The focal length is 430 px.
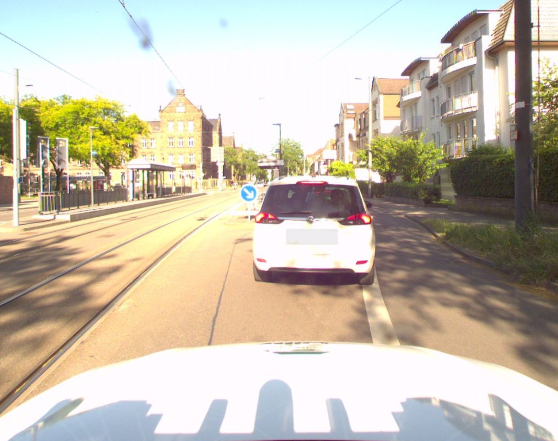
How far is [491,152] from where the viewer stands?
60.5 feet

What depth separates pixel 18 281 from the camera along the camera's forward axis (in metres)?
7.19

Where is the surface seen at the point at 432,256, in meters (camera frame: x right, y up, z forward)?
(3.23, -0.71, 9.01)

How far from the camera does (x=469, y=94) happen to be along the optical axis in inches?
990

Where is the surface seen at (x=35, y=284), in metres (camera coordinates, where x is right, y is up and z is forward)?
(-3.80, -0.96, 6.92)

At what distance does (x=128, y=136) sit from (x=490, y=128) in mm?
47355

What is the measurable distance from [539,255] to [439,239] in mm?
4532

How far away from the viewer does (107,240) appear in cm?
1200

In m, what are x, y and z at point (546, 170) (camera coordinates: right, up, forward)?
(7.89, 1.47, 12.35)

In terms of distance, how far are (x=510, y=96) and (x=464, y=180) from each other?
8387 millimetres

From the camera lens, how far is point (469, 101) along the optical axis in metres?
25.2

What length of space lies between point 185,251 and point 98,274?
2443 mm

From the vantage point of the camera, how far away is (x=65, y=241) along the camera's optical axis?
12.2 m

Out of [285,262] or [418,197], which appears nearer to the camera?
[285,262]

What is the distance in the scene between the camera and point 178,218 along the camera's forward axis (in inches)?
748

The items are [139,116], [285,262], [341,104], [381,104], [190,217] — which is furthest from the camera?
[341,104]

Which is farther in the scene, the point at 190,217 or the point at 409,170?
the point at 409,170

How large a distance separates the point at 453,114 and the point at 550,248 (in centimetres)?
2200

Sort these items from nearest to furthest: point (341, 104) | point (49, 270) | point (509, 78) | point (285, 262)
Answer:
point (285, 262)
point (49, 270)
point (509, 78)
point (341, 104)

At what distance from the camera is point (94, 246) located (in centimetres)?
1088

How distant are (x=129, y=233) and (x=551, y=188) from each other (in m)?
12.7

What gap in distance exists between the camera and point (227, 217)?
18.5 meters

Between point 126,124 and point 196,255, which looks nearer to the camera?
point 196,255
